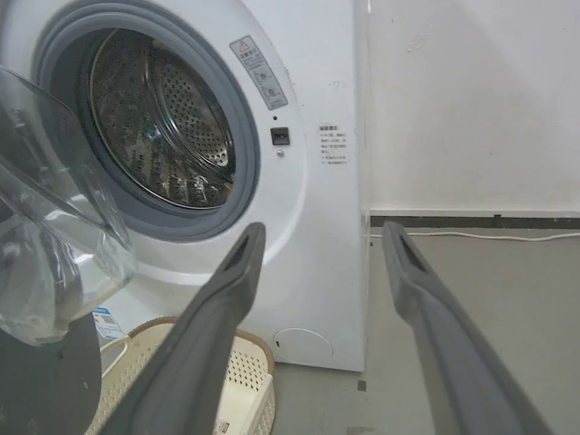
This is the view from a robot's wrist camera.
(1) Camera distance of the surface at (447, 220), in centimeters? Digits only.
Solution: 89.9
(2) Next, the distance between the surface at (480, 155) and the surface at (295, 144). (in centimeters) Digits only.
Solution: 67.9
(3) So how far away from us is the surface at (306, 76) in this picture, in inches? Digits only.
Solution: 12.0
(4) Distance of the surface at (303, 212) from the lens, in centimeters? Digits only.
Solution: 39.3
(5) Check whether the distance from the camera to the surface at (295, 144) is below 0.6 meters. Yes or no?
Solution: Yes.
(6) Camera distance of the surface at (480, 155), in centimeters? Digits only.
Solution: 78.2
